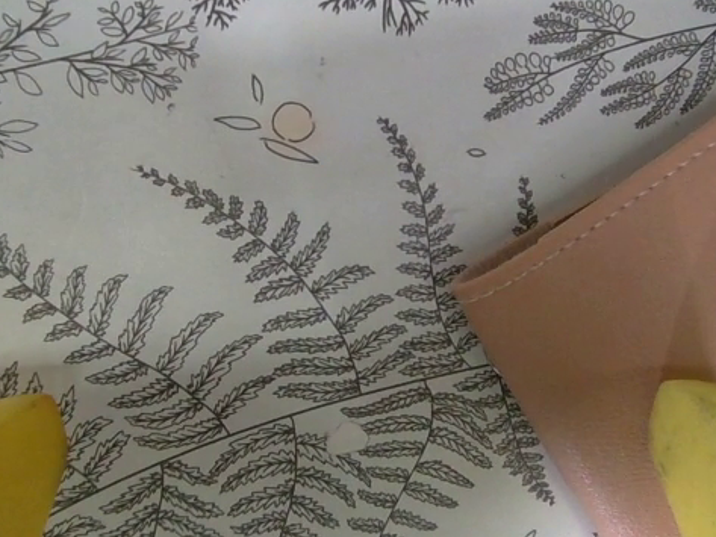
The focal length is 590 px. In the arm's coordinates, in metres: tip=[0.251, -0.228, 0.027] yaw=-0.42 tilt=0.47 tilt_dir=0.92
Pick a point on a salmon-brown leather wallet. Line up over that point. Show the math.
Salmon-brown leather wallet: pixel (687, 276)
Going straight down, the gripper lands at: (346, 392)
Offset right in the picture ≈ 0.054 m
Offset up in the picture ≈ 0.021 m
Picture right, in the arm's axes = (cos(yaw), sin(yaw)) = (cos(-0.42), sin(-0.42)) = (0.913, -0.408)
Picture up, in the arm's axes = (-sin(yaw), cos(yaw)) = (0.408, 0.913)
Move = offset right × picture right + offset up × picture up = 0.054 × (0.913, -0.408) + 0.021 × (0.408, 0.913) = (0.058, -0.003) m
Target = tip + move = (0.251, -0.228) + (0.058, -0.003) = (0.309, -0.231) m
Distance to move = √(0.058² + (-0.003)²) = 0.058 m
Lined up before moving (within 0.02 m)? 0.058 ≥ 0.02, so no
